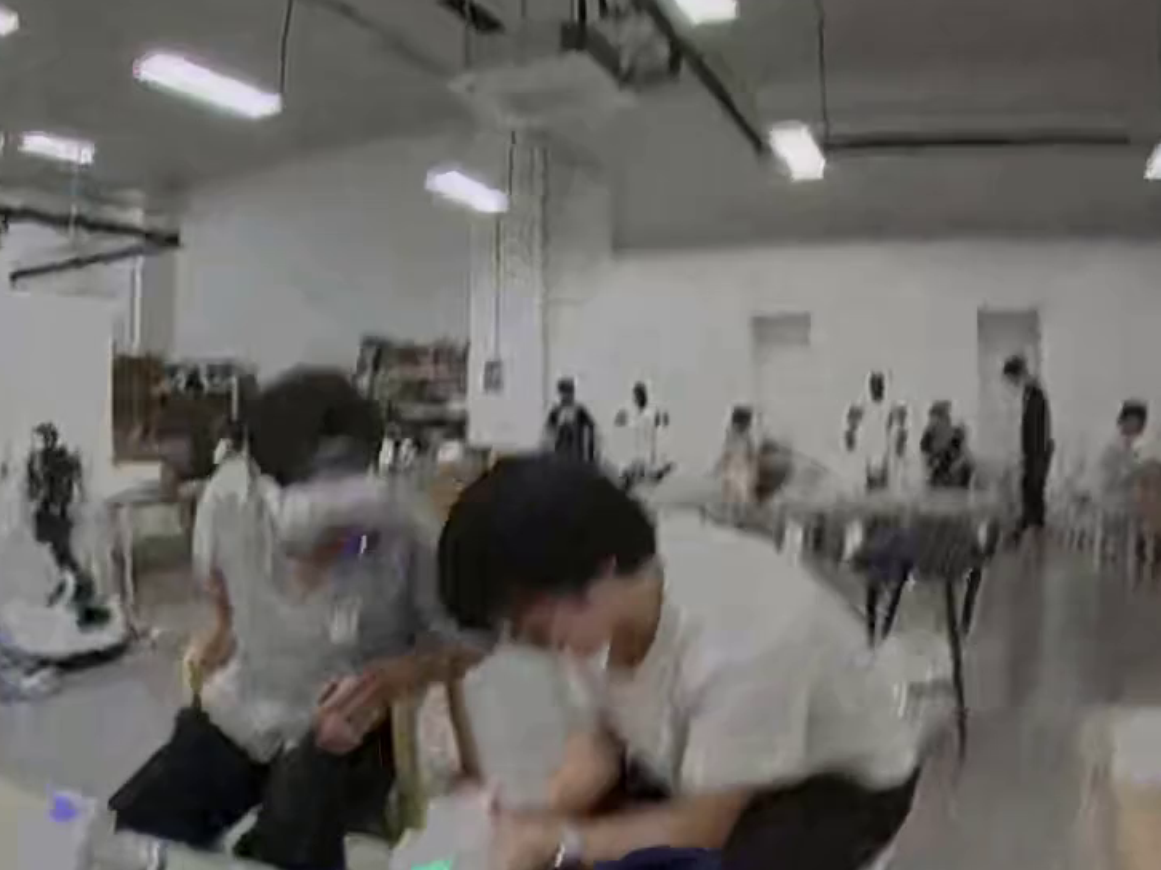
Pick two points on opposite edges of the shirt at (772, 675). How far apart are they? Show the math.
Real size ≈ 30.2 cm
Edges: (711, 791), (823, 582)
Size in the image = sqrt((823 - 711)^2 + (791 - 582)^2) = 237 px
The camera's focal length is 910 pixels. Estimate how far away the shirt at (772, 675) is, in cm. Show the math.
Depth = focal length * real size / size in the image = 910 * 30.2 / 237 = 116.0 cm
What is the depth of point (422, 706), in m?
1.585
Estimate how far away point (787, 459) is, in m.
8.705
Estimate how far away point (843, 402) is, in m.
8.500
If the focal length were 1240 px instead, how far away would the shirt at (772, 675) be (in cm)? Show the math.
Depth = focal length * real size / size in the image = 1240 * 30.2 / 237 = 158.0 cm
